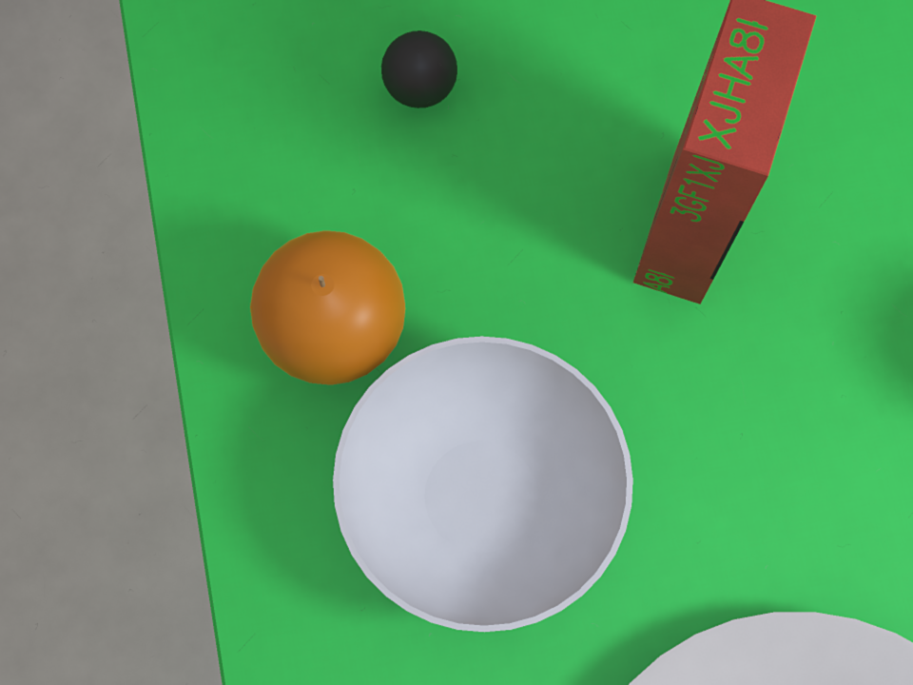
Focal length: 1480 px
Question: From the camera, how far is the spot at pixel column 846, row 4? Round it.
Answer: 0.86 metres, roughly.

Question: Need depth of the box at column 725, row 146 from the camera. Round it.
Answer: It's about 0.64 metres away.

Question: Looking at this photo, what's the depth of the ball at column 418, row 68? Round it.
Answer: The ball at column 418, row 68 sits about 0.81 metres away.

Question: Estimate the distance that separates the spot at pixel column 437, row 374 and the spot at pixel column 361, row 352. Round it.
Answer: My estimate is 0.05 metres.

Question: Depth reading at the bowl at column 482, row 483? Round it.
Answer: About 0.78 metres from the camera.

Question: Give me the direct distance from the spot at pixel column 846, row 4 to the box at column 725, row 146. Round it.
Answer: 0.27 metres

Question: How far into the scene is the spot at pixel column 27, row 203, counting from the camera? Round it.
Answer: The depth is 1.62 metres.

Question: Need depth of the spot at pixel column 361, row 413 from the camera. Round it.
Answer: That's 0.75 metres.

